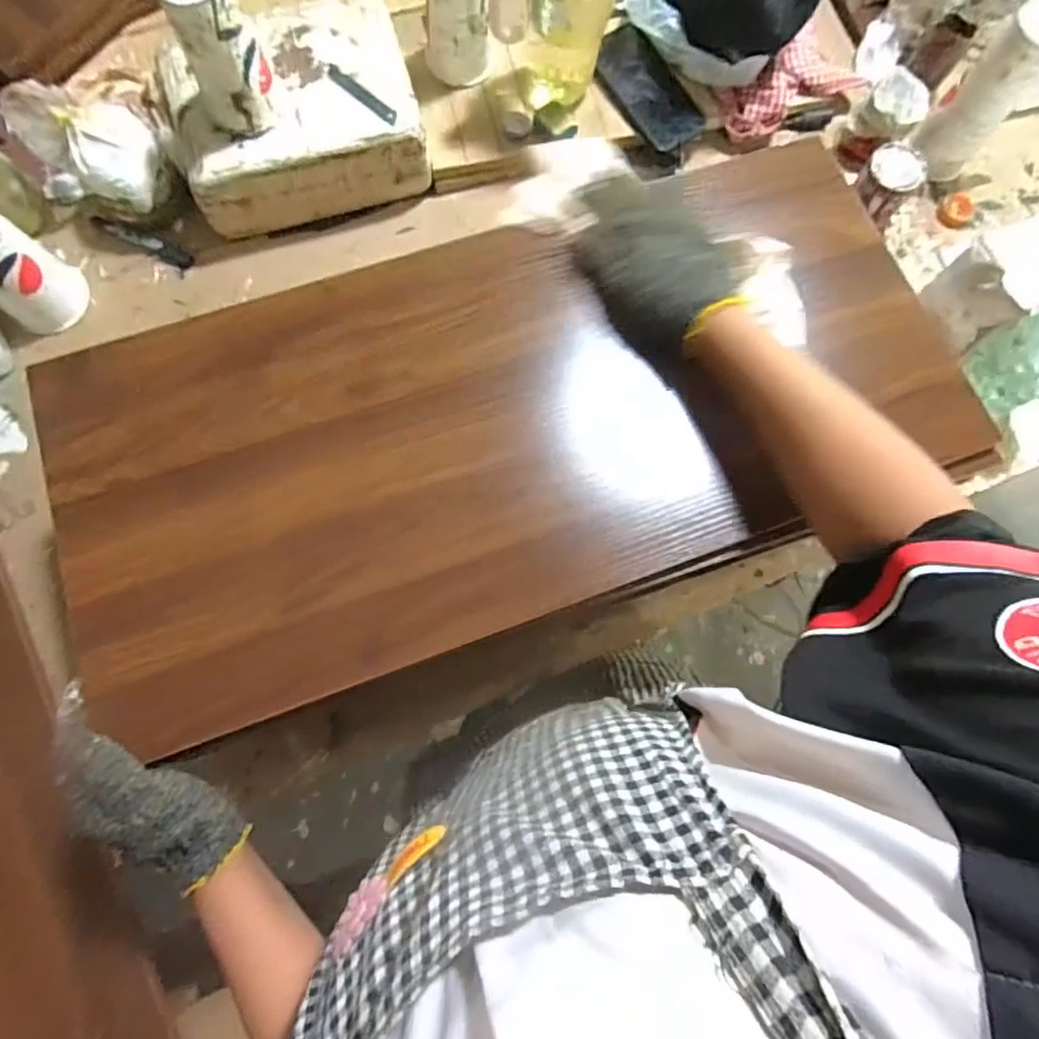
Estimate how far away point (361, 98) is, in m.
0.625
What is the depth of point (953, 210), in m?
0.746
